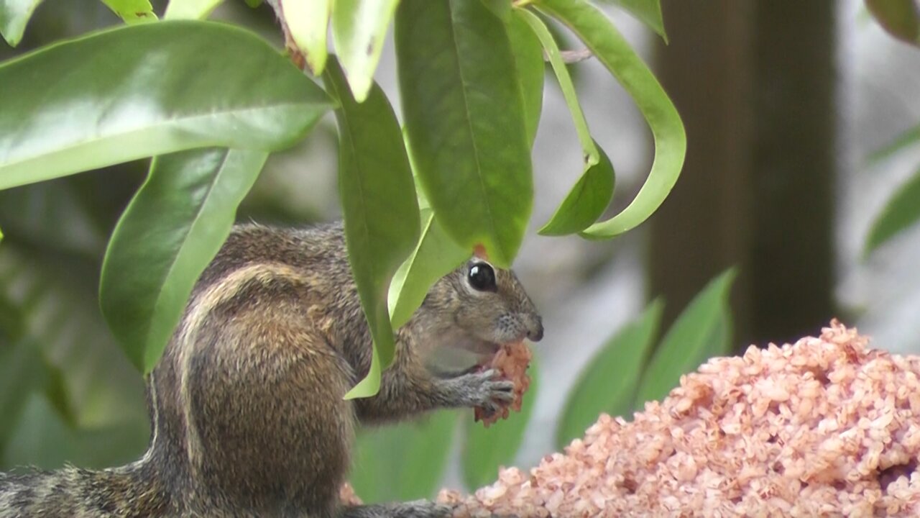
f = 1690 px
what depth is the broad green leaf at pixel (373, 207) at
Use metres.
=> 0.480
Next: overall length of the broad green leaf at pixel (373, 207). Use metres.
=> 0.095
